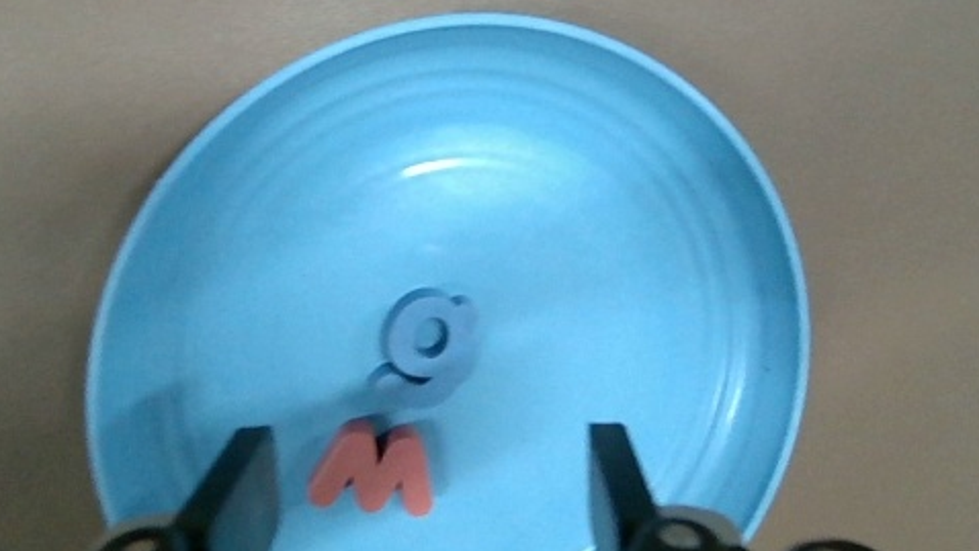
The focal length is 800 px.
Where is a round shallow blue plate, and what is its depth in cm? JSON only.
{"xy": [523, 166], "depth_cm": 23.0}
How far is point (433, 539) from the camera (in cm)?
23.4
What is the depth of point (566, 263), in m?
0.237
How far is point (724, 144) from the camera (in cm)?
22.3
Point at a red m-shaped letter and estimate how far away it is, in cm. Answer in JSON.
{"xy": [353, 463], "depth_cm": 22.1}
